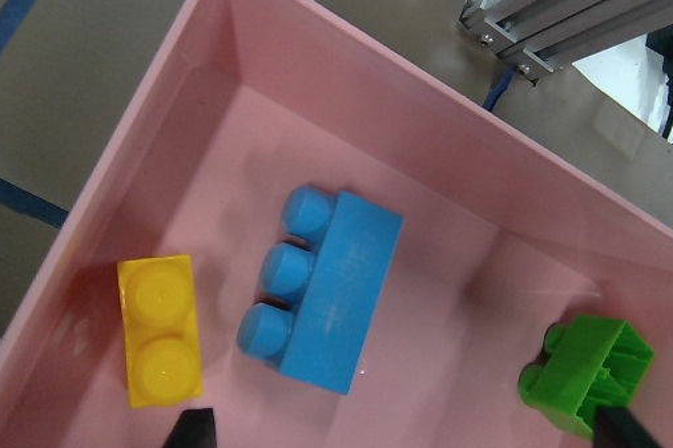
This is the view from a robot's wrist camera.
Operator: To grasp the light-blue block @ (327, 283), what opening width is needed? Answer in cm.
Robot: 6.1 cm.
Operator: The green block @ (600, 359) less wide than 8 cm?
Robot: Yes.
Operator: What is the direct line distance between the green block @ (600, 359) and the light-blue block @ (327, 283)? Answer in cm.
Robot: 16.1 cm.
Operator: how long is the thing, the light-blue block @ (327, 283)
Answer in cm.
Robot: 9.4 cm.
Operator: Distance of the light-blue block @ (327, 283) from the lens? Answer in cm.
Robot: 30.6 cm.
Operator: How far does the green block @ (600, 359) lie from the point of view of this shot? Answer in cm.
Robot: 34.2 cm.
